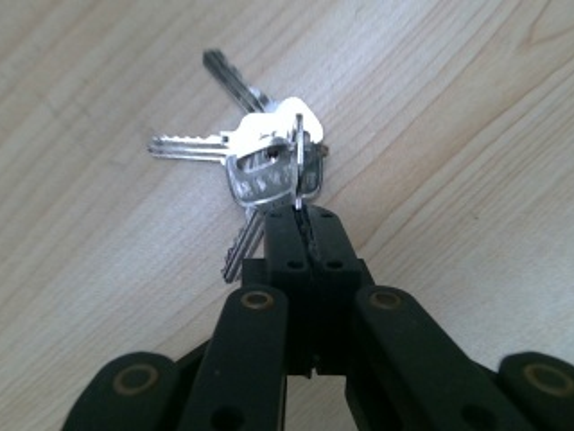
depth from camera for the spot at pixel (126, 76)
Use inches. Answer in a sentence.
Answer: The spot at pixel (126, 76) lies at roughly 5.4 inches from the camera.
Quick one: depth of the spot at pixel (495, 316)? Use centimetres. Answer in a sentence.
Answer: The camera sees the spot at pixel (495, 316) at a depth of 13.3 centimetres.
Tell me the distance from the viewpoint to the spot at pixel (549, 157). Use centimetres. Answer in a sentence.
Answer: Along the camera's viewing axis, the spot at pixel (549, 157) is 13.5 centimetres out.
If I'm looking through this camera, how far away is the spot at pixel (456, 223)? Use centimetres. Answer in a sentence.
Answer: Seen from the camera, the spot at pixel (456, 223) lies at a depth of 13.4 centimetres.
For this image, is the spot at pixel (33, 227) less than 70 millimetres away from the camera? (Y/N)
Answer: N
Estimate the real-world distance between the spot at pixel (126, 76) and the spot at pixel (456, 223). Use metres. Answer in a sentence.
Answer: The estimated distance from the spot at pixel (456, 223) to the spot at pixel (126, 76) is 0.126 metres.
